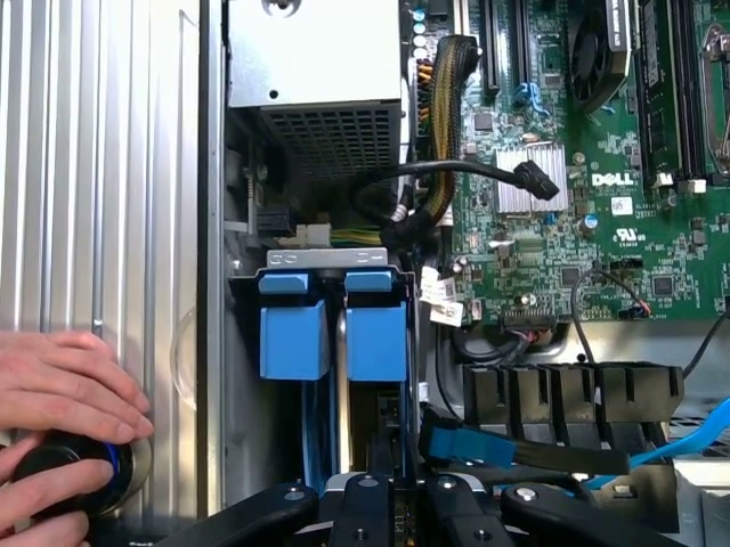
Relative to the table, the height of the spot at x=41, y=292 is 0 millimeters.
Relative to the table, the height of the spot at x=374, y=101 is 168 millimeters.
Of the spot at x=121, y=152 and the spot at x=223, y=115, the spot at x=223, y=115 is higher.
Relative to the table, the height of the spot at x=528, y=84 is 32 millimeters.
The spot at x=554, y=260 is 17 millimeters above the table.
